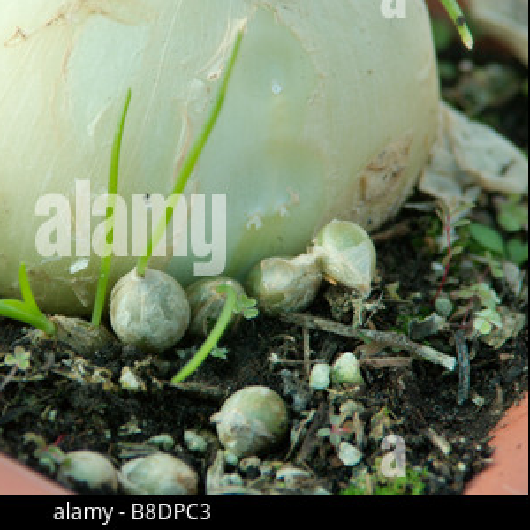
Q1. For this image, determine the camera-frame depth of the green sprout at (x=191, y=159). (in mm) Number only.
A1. 204

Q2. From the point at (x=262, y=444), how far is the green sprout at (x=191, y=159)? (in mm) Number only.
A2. 47

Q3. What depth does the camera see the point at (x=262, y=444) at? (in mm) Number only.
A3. 214

